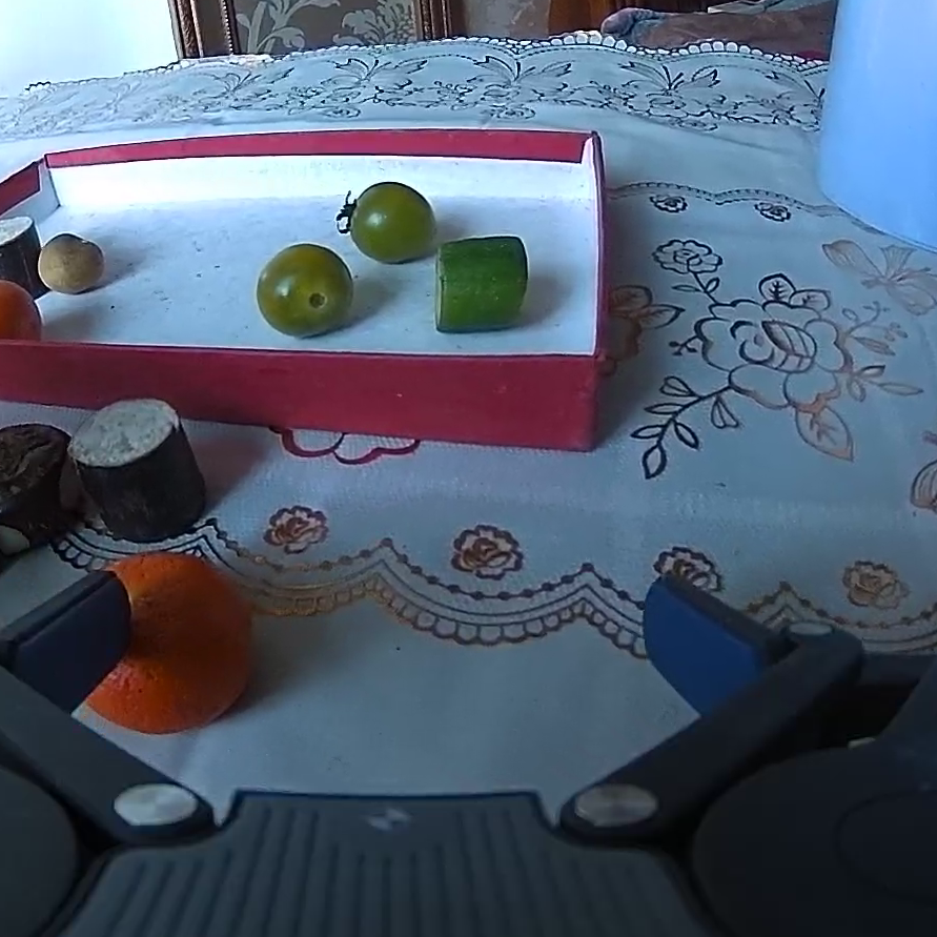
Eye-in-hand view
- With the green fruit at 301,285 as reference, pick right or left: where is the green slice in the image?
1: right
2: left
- 1: right
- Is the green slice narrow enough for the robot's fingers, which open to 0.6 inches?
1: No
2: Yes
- 1: No
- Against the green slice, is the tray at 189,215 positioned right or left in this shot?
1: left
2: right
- 1: left
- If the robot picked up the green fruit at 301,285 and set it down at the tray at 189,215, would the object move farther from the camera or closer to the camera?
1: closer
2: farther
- 2: farther
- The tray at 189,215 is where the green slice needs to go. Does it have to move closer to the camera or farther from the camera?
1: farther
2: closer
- 1: farther
